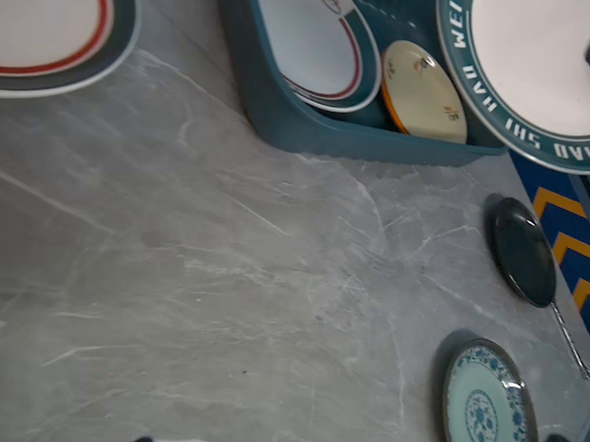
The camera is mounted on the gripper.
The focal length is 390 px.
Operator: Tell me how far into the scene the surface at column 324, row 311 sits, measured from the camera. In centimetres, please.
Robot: I'd say 32.2 cm.
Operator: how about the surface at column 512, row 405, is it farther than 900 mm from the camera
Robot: No
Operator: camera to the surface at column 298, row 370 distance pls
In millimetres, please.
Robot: 292 mm or so.
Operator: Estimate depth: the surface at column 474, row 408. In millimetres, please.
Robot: The depth is 372 mm.
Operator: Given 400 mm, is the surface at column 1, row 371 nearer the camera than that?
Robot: Yes
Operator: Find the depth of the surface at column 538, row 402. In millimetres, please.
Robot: Around 436 mm.
